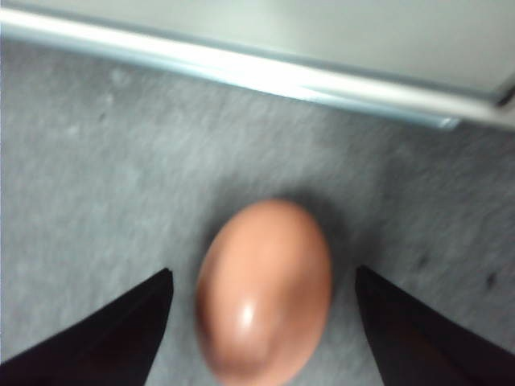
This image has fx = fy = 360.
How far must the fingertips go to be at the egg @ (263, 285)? About 1.7 cm straight-line.
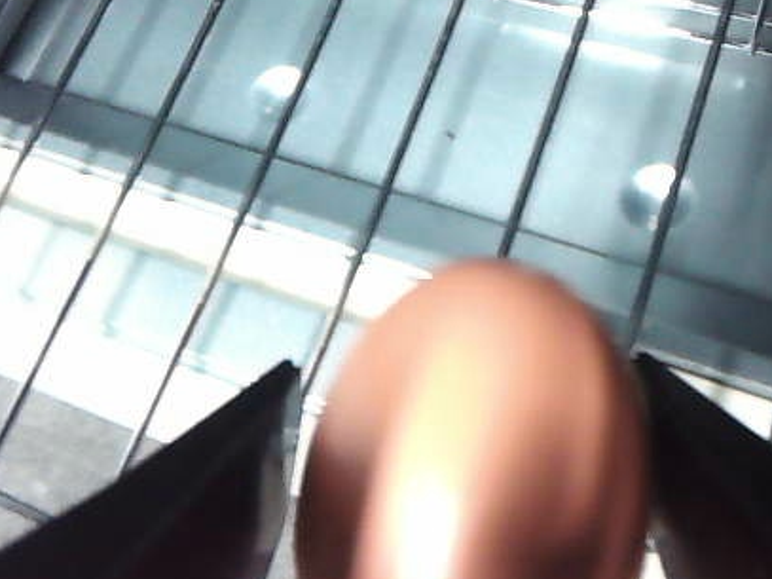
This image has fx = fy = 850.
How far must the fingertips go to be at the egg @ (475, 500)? About 2.9 cm straight-line.
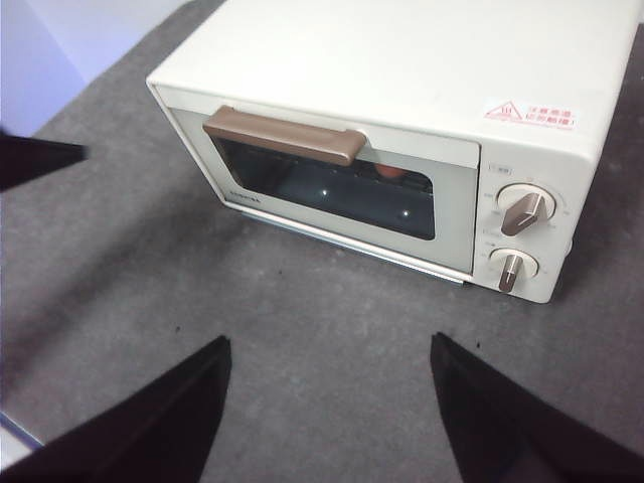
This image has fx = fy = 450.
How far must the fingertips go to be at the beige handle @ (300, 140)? About 23.1 cm straight-line.
